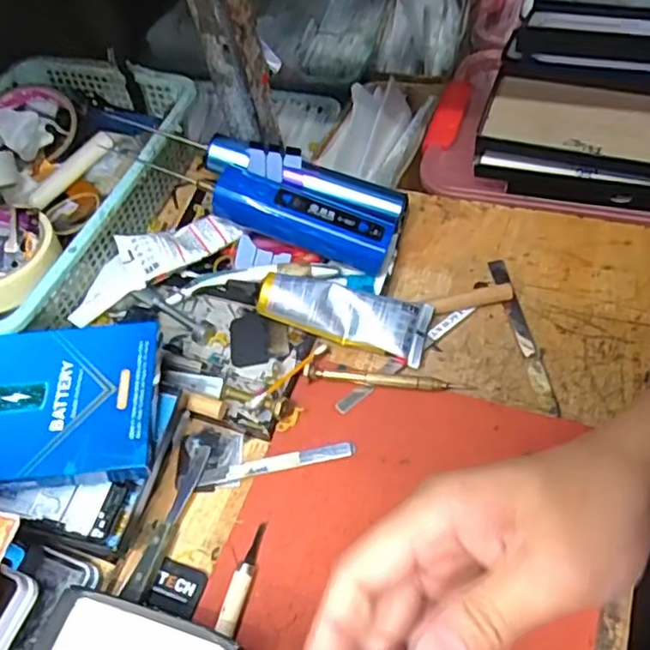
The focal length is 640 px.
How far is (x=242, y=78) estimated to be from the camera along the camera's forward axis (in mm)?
439

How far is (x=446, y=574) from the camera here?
9.76 inches

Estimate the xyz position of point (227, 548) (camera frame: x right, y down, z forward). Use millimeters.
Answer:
(-57, 131, 377)

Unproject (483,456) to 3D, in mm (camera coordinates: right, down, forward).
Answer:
(95, 79, 387)

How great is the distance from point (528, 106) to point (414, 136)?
0.144 m

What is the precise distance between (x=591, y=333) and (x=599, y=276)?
4.7cm

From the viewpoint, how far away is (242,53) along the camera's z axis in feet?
1.402

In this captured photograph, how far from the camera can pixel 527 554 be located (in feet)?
0.740

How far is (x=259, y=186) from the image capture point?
0.457 metres

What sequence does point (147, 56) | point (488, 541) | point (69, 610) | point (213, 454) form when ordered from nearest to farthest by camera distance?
point (488, 541), point (69, 610), point (213, 454), point (147, 56)

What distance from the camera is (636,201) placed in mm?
495

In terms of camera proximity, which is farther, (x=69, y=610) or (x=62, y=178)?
(x=62, y=178)

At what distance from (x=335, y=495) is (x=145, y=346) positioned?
0.480ft

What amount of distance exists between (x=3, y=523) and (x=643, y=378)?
371mm

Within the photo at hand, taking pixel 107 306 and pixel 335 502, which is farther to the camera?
pixel 107 306

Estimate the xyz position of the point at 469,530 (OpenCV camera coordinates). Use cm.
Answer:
(5.3, 7.6, 23.7)

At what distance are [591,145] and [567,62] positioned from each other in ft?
0.254

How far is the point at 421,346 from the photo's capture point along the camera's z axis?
1.407 ft

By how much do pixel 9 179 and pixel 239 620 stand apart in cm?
35.8

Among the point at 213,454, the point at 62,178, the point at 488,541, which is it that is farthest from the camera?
the point at 62,178

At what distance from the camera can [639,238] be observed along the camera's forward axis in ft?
1.505

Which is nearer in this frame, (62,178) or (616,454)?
(616,454)

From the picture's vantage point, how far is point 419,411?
1.335 feet
